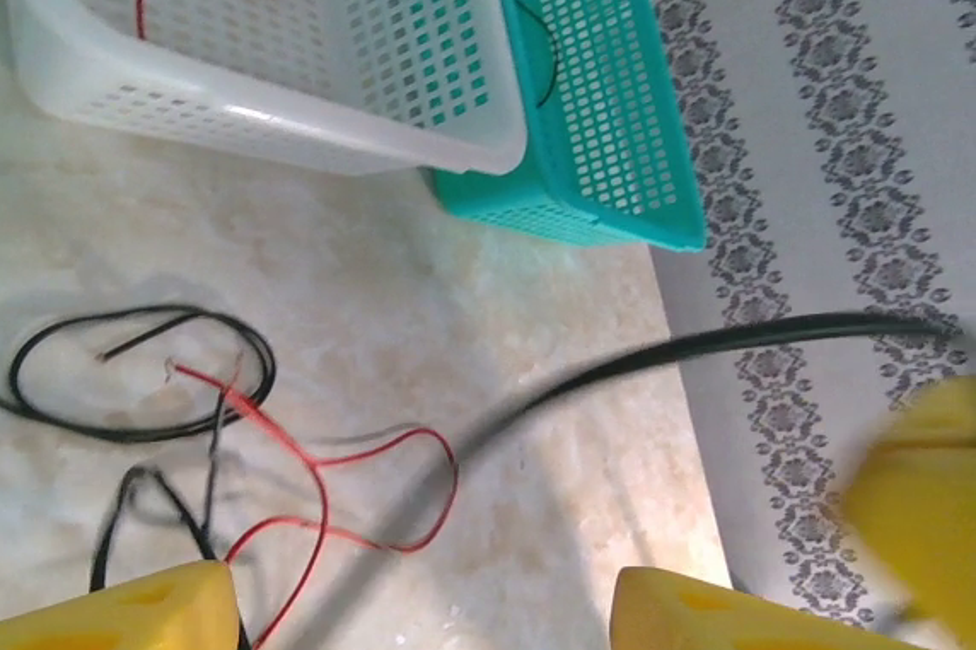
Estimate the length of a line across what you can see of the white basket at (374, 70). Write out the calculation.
True size: about 24.6 cm
Edges: (16, 56), (511, 56)
Apparent size = 511 - 16 = 495 px
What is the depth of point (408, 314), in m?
0.430
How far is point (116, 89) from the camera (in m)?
0.247
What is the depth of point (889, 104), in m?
0.646
